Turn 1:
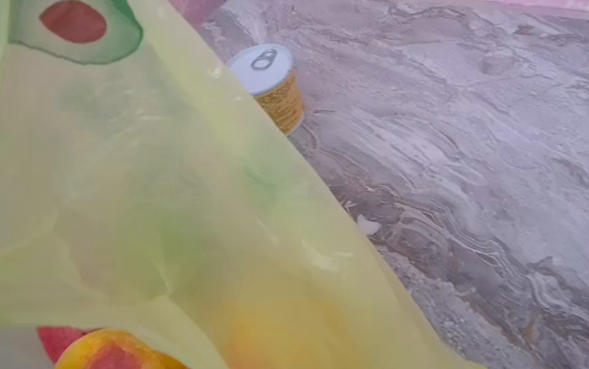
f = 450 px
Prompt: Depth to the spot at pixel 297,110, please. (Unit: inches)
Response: Approx. 18 in

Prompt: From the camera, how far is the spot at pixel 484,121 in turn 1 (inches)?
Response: Approx. 16 in

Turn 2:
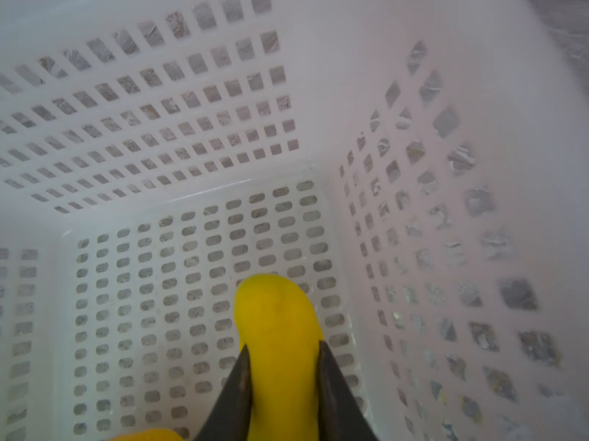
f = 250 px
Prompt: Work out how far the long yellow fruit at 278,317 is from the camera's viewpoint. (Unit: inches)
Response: Approx. 3 in

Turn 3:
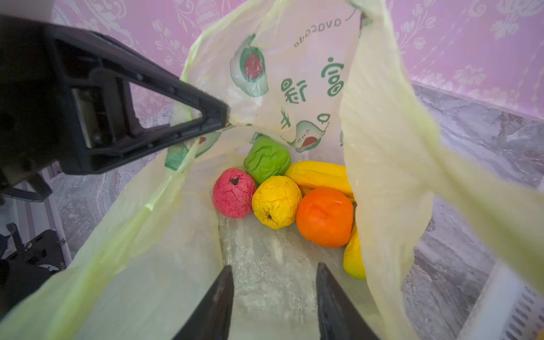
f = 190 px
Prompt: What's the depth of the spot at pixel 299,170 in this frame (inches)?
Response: Approx. 12 in

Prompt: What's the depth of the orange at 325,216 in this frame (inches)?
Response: Approx. 9 in

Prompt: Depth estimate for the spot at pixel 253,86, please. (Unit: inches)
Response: Approx. 6 in

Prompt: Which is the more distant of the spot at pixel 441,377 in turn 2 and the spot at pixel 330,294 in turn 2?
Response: The spot at pixel 330,294 in turn 2

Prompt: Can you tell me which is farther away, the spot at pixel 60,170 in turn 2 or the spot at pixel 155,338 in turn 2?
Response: The spot at pixel 155,338 in turn 2

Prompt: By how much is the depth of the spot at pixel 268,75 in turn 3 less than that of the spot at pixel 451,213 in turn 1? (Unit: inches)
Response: 9 in

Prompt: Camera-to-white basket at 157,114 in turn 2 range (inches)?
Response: Approx. 4 in

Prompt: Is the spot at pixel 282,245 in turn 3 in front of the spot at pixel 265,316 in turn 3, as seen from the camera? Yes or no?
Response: No

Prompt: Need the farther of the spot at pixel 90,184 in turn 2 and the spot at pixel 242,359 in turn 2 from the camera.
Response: The spot at pixel 90,184 in turn 2

